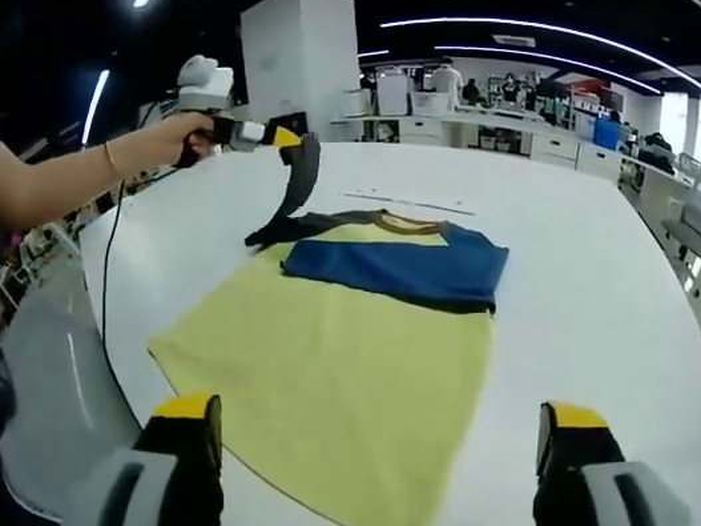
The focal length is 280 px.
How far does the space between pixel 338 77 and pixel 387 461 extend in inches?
132.80

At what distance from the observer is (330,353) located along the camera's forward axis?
261 mm

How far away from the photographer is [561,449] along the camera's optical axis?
0.052 metres

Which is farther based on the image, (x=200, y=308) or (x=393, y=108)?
(x=393, y=108)

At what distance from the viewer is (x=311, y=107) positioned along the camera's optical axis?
252.1 centimetres

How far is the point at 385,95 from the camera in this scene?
221.4cm

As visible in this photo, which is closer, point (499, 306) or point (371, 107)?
point (499, 306)

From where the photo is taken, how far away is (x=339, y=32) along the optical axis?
2496mm

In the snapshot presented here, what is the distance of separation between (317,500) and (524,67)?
21.401 feet

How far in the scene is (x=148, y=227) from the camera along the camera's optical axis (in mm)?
710

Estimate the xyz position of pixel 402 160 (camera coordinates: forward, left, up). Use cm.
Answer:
(80.9, -15.5, 31.5)

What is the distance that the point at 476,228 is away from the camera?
43.5 centimetres

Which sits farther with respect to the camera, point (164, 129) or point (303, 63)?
point (303, 63)

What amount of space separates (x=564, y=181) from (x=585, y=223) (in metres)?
0.275

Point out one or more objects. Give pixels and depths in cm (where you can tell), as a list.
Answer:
- white table (601, 288): 26.7 cm
- dark sleeve (293, 183)

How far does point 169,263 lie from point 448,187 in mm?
625

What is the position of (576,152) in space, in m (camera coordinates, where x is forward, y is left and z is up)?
(1.508, -1.709, 0.878)

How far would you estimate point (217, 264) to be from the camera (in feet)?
1.442
